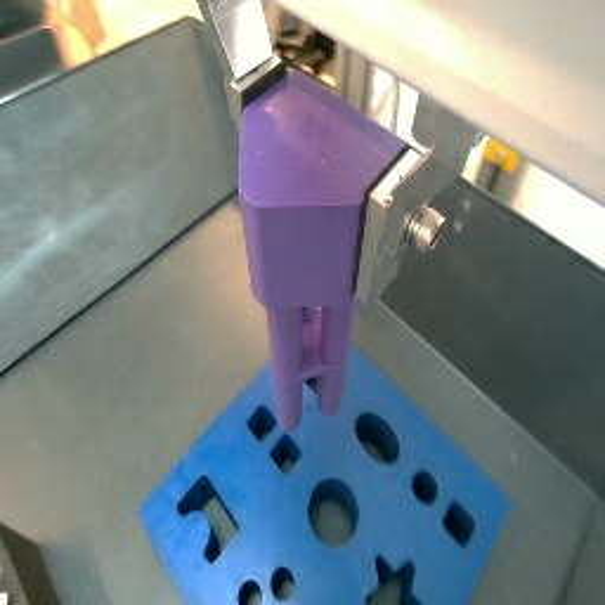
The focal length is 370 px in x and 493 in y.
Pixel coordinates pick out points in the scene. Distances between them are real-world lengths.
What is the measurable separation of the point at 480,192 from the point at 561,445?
0.702 feet

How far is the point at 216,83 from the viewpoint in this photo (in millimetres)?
567

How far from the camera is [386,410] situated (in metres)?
0.36

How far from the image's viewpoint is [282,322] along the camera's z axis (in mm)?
158

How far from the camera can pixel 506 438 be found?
1.296 ft

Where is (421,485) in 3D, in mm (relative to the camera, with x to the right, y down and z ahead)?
(117, 128, 342)

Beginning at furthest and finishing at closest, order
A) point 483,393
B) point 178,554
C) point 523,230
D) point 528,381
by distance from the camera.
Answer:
point 483,393 > point 528,381 > point 523,230 > point 178,554

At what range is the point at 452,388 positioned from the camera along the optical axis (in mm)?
424

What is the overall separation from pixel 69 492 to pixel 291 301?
355 mm

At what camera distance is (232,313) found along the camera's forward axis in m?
0.48

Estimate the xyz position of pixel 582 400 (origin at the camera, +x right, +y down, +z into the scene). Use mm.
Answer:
(271, 70, 344)

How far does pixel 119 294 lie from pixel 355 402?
33.5 centimetres

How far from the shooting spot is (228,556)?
0.30m

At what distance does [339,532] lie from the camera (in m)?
0.35

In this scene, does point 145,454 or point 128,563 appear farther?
point 145,454

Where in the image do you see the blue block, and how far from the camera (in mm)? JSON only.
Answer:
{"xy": [320, 509], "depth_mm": 359}

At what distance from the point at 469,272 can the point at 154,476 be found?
0.36 metres

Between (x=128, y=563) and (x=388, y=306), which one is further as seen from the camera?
(x=388, y=306)
